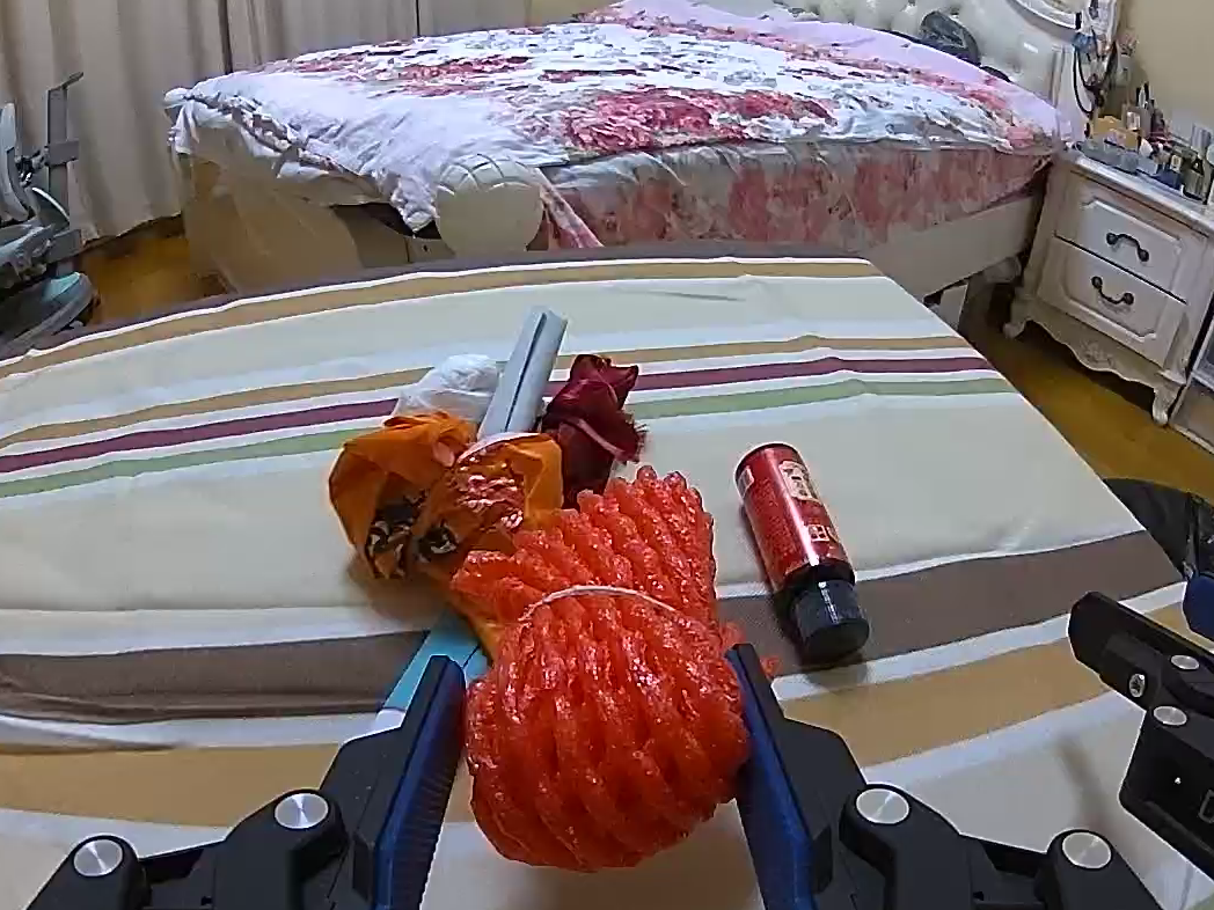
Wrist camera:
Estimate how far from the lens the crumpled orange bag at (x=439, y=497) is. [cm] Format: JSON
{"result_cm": 18.1}
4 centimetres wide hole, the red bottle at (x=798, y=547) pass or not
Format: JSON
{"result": true}
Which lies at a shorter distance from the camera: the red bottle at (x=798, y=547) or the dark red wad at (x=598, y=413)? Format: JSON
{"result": "red bottle"}
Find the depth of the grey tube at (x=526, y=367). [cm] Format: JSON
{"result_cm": 23.3}
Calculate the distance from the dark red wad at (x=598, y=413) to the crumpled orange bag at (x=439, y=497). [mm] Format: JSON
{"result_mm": 67}
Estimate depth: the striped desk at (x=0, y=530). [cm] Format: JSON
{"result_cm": 22.0}
